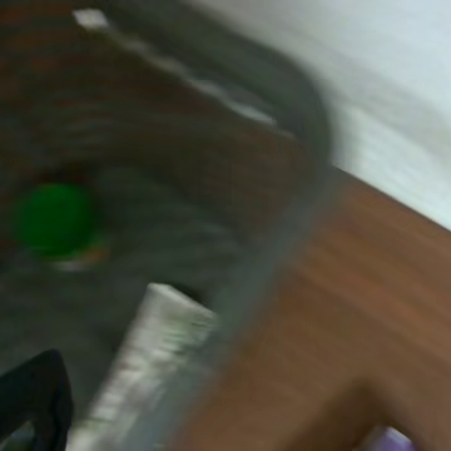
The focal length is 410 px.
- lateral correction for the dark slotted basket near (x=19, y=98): left by 0.232 m
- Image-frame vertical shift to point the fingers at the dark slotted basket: up
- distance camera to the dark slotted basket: 0.368 m
